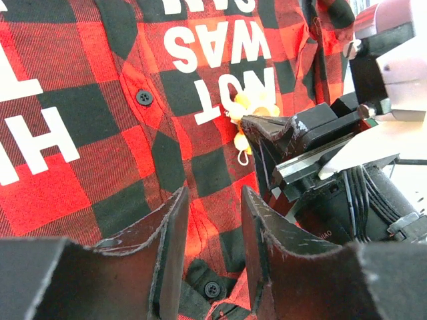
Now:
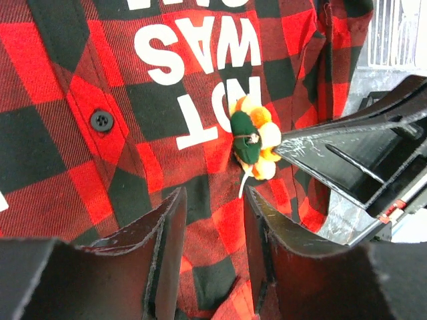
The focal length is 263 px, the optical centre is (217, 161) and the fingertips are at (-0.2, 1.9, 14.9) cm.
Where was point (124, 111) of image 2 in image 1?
[159, 91]
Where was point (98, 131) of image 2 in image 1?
[142, 105]
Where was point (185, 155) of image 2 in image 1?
[204, 129]
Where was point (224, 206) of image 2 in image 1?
[241, 177]
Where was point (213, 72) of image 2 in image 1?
[220, 66]
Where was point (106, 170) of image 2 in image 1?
[150, 132]
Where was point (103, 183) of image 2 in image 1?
[147, 142]
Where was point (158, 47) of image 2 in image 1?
[180, 44]
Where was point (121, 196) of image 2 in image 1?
[161, 156]
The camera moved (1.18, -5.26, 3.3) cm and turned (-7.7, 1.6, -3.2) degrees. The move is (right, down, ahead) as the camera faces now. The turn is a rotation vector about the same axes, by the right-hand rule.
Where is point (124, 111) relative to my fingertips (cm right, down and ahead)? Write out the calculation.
In image 1: (159, 91)
Lens distortion: small
Corrected for the turn = (159, 91) rotated by (7.7, -1.6, 3.2) degrees = (154, 47)
Disparity in y = 47 - 111 = -64 px
Pixels from centre = 47 - 161 = -114 px
Depth = (focal length * move down - pixels from centre * move ahead) / disparity = (263 * (-5.26) - (-114) * 3.3) / (-64) = (-1383.38 - (-376.2)) / (-64) = -1007.18 / (-64) = 15.7 cm
Right of the camera = (x - centre x) * depth / focal length = (124 - 217) * 15.7 / 263 = -5.6 cm
Down from the camera = (y - centre y) * depth / focal length = (111 - 161) * 15.7 / 263 = -3.0 cm
From the fingertips = (right, down, depth) - fingertips = (-5.6, -3.0, 15.7) - (-0.2, 1.9, 14.9) = (-5.4, -4.9, 0.8) cm
Would the fingertips close on that exact spot? no
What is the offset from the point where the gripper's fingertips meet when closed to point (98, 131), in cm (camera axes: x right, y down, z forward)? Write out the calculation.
In image 1: (142, 105)
Lens distortion: small
Corrected for the turn = (142, 105) rotated by (7.7, -1.6, 3.2) degrees = (135, 61)
Disparity in y = 61 - 131 = -70 px
Pixels from centre = 61 - 161 = -100 px
Depth = (focal length * move down - pixels from centre * move ahead) / disparity = (263 * (-5.26) - (-100) * 3.3) / (-70) = (-1383.38 - (-330)) / (-70) = -1053.38 / (-70) = 15.0 cm
Right of the camera = (x - centre x) * depth / focal length = (98 - 217) * 15.0 / 263 = -6.8 cm
Down from the camera = (y - centre y) * depth / focal length = (131 - 161) * 15.0 / 263 = -1.7 cm
From the fingertips = (right, down, depth) - fingertips = (-6.8, -1.7, 15.0) - (-0.2, 1.9, 14.9) = (-6.6, -3.6, 0.1) cm
Would the fingertips close on that exact spot? no
